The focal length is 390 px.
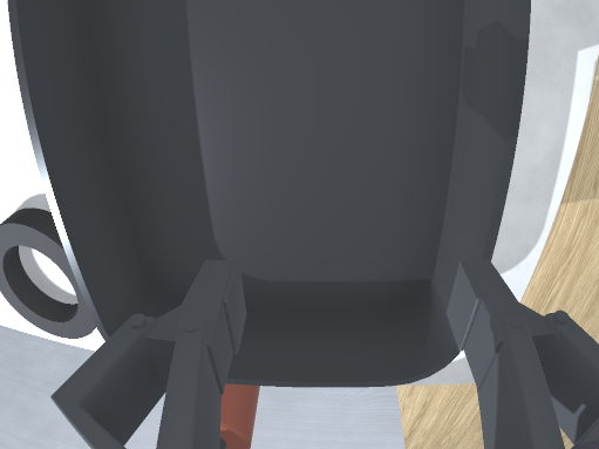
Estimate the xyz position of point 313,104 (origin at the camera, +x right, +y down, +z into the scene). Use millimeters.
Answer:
(7, -64, 200)

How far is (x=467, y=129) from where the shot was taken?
18.4 centimetres

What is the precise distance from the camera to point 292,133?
20.9 cm

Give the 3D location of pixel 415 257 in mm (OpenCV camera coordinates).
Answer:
(76, 22, 246)

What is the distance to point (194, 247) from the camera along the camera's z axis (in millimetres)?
252

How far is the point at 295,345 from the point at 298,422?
411mm

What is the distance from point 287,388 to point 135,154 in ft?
1.764

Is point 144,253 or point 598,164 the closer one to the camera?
point 144,253

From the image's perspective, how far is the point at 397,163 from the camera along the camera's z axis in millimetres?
214

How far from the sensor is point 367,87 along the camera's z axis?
194 millimetres

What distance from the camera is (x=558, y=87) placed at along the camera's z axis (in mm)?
186

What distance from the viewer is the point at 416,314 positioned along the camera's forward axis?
9.96 inches

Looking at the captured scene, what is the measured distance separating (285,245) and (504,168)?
0.142m

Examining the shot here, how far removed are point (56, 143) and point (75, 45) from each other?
5.6 cm

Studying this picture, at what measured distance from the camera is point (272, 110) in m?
0.203
